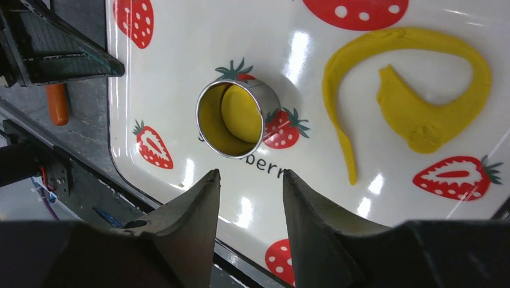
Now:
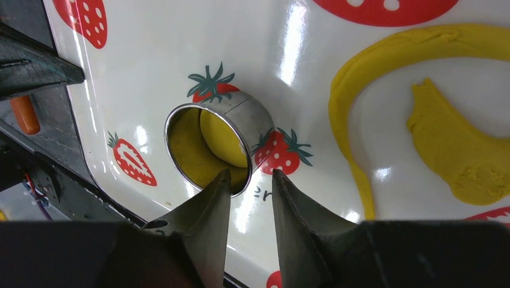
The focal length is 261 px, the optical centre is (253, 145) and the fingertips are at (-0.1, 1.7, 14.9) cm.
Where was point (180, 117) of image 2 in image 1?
[209, 94]
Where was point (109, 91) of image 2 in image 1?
[143, 84]
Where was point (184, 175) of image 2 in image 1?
[209, 143]
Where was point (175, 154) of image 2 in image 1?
[202, 125]
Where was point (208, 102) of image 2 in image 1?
[234, 82]
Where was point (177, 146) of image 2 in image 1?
[204, 118]
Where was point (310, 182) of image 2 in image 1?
[307, 151]
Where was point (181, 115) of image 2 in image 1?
[210, 93]
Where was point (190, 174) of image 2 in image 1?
[213, 142]
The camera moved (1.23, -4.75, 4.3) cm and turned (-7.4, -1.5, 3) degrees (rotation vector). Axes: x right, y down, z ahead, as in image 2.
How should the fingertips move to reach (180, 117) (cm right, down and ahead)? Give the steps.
Same point in image 1: (209, 94)
Lens distortion: small
With the camera's turn undone = (209, 94) rotated by (7.4, 1.5, -3) degrees = (211, 61)
Disparity in y = 61 − 117 = -56 px
Pixels from centre = 61 − 145 = -84 px
Depth = (focal length × move down − pixels from centre × move ahead) ÷ disparity = (261 × (-4.75) − (-84) × 4.3) ÷ (-56) = (-1239.75 − (-361.2)) ÷ (-56) = -878.55 ÷ (-56) = 15.7 cm
Right of the camera = (x − centre x) × depth ÷ focal length = (180 − 253) × 15.7 ÷ 261 = -4.4 cm
Down from the camera = (y − centre y) × depth ÷ focal length = (117 − 145) × 15.7 ÷ 261 = -1.7 cm
From the fingertips = (right, down, depth) − fingertips = (-4.4, -1.7, 15.7) − (-0.1, 1.7, 14.9) = (-4.3, -3.4, 0.8) cm
Between the fingers? no
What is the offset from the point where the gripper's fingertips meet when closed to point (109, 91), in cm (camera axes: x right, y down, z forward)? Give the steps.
Same point in image 1: (143, 84)
Lens distortion: small
With the camera's turn undone = (143, 84) rotated by (7.4, 1.5, -3) degrees = (143, 54)
Disparity in y = 54 − 91 = -37 px
Pixels from centre = 54 − 145 = -91 px
Depth = (focal length × move down − pixels from centre × move ahead) ÷ disparity = (261 × (-4.75) − (-91) × 4.3) ÷ (-37) = (-1239.75 − (-391.3)) ÷ (-37) = -848.45 ÷ (-37) = 22.9 cm
Right of the camera ≈ -12.8 cm
Down from the camera ≈ -4.8 cm
From the fingertips = (right, down, depth) − fingertips = (-12.8, -4.8, 22.9) − (-0.1, 1.7, 14.9) = (-12.7, -6.5, 8.0) cm
Between the fingers? no
